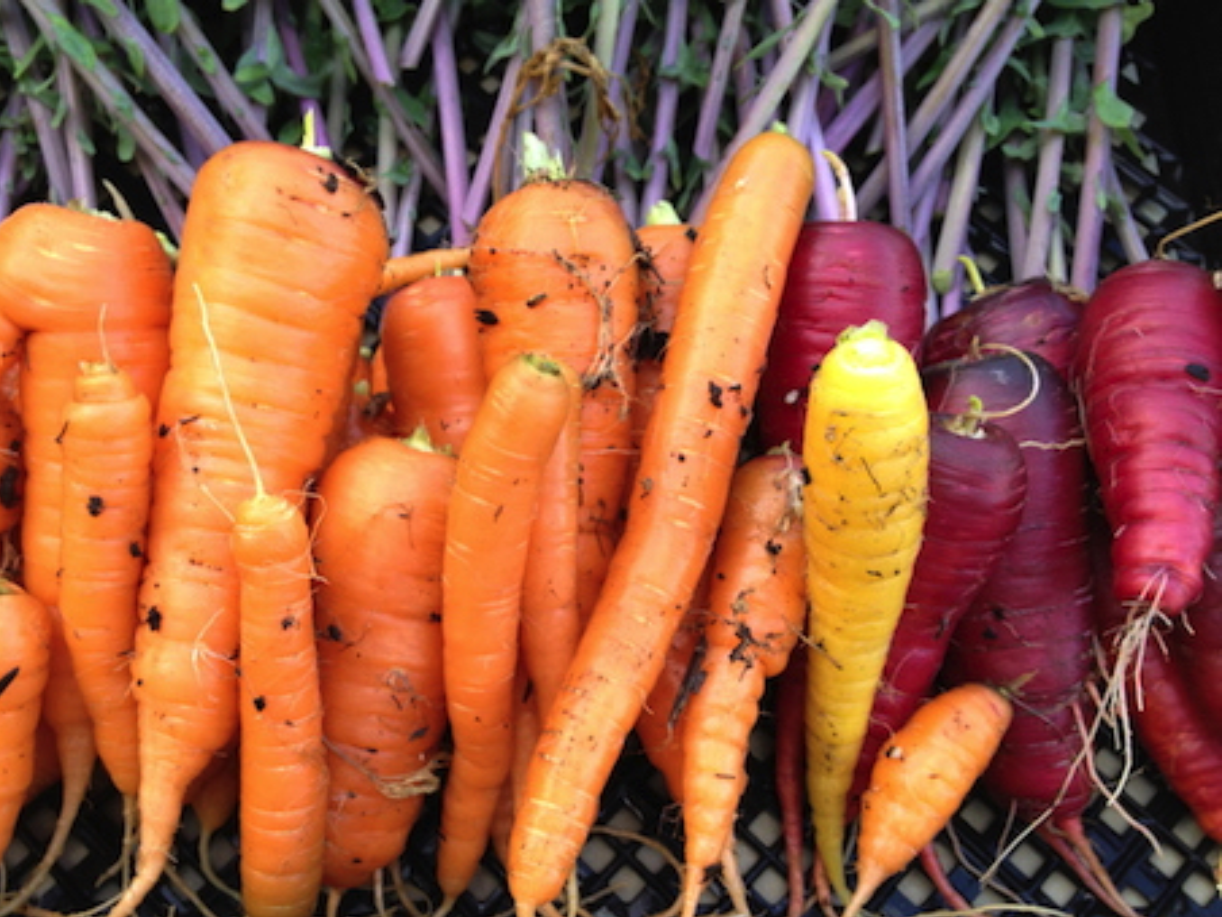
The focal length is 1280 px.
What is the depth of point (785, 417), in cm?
34.8
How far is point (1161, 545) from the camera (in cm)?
32.0
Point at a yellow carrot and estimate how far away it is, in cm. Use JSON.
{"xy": [858, 550], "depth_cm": 30.6}
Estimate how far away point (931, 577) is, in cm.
32.7
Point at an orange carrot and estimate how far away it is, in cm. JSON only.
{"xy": [663, 507], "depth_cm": 32.2}
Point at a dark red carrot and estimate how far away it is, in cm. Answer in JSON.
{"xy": [1039, 612], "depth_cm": 34.3}
